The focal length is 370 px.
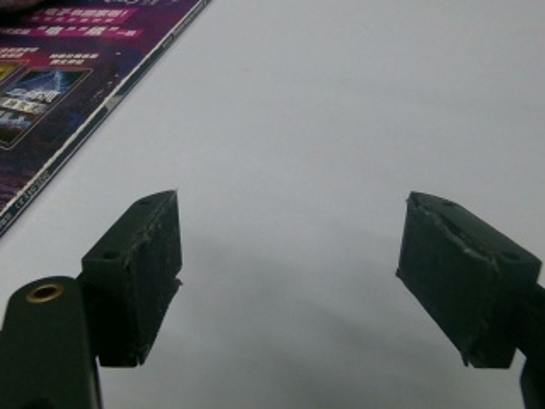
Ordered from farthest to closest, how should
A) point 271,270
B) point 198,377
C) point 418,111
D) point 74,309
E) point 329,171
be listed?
point 418,111
point 329,171
point 271,270
point 198,377
point 74,309

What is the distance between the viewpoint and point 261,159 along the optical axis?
0.17 metres

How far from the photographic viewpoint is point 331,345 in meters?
0.12

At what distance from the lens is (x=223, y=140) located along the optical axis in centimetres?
17.8

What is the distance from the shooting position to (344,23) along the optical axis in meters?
0.25

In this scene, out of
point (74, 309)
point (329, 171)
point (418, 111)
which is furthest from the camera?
point (418, 111)

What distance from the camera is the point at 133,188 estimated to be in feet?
0.53

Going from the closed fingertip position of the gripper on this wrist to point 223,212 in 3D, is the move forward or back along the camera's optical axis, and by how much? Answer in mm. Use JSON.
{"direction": "forward", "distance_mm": 38}

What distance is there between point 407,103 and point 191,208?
122 millimetres

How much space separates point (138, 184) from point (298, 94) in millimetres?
96

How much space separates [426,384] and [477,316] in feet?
0.16

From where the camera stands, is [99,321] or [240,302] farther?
[240,302]

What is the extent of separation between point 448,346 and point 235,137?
12.3 cm

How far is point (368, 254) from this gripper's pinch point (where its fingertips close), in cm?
4.0

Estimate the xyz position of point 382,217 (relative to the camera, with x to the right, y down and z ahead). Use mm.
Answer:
(43, 5, 147)

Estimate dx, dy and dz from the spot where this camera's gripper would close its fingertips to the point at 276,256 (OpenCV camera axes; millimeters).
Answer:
(-4, 13, 24)

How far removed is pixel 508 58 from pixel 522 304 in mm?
199

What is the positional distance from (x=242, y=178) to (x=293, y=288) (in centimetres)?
5.7

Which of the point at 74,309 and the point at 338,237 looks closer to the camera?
the point at 74,309

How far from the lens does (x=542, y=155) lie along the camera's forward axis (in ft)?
0.54

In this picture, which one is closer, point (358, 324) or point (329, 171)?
point (358, 324)

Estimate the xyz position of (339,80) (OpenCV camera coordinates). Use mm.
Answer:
(37, -68, 206)

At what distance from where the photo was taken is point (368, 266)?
133 mm

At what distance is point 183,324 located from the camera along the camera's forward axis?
0.12 metres

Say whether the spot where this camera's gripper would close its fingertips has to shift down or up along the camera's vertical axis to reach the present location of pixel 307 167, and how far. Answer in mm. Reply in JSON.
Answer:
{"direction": "up", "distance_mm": 23}

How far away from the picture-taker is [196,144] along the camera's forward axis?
177 mm

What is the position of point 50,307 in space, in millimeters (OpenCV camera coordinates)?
(-38, 17, 61)
